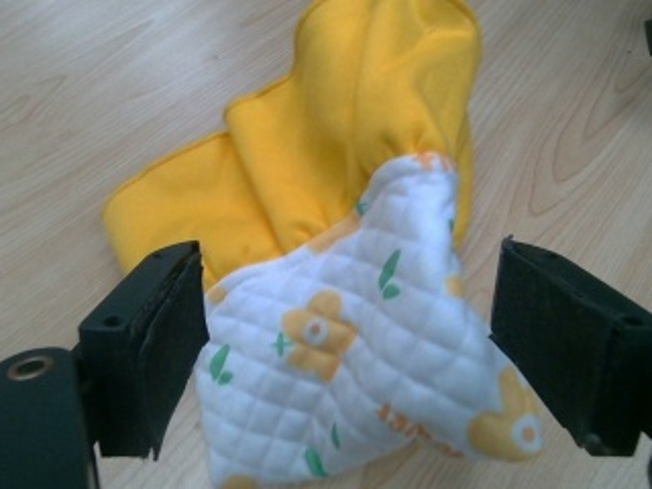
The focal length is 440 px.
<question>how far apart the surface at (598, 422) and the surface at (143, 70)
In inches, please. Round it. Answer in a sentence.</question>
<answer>Measured point to point, the surface at (598, 422) and the surface at (143, 70) are 11 inches apart.</answer>
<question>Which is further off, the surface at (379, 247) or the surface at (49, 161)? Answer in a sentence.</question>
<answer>As for the surface at (379, 247) and the surface at (49, 161), the farther away is the surface at (49, 161).</answer>
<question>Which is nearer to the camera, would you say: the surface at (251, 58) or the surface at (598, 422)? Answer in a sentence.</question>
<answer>When the surface at (251, 58) and the surface at (598, 422) are compared by distance to the camera, the closer is the surface at (598, 422).</answer>
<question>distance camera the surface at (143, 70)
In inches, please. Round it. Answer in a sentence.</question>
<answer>The range from the camera to the surface at (143, 70) is 11 inches.</answer>
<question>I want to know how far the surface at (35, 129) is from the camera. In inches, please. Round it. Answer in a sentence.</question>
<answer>The camera sees the surface at (35, 129) at a depth of 10 inches.</answer>
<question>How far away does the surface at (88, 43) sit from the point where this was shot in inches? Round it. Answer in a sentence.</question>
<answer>The estimated depth of the surface at (88, 43) from the camera is 11 inches.</answer>
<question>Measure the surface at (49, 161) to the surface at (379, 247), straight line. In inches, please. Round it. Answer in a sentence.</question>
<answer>The distance of the surface at (49, 161) from the surface at (379, 247) is about 8 inches.</answer>
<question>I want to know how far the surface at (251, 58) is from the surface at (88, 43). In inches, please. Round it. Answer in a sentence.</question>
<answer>As the crow flies, the surface at (251, 58) to the surface at (88, 43) is 4 inches.</answer>
